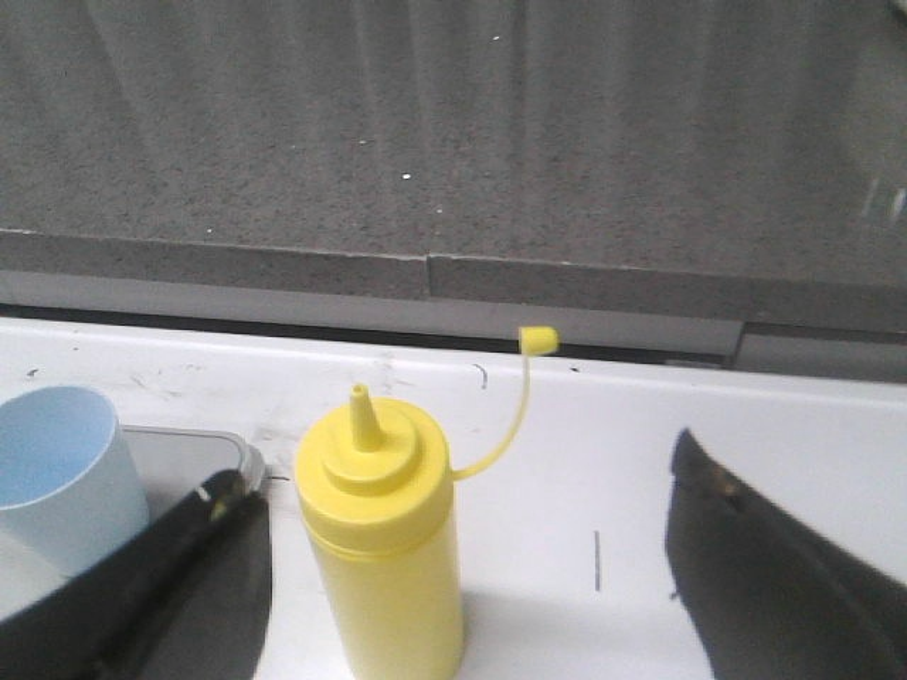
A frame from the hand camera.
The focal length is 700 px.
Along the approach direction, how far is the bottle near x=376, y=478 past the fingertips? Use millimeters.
117 millimeters
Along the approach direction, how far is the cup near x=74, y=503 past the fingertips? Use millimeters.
173 millimeters
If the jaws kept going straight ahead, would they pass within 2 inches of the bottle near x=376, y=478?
no
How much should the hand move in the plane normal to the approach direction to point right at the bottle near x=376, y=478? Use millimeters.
left by 30 millimeters / down by 69 millimeters
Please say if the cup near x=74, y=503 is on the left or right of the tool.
left
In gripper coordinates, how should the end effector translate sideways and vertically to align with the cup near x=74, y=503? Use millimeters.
left by 175 millimeters / down by 119 millimeters
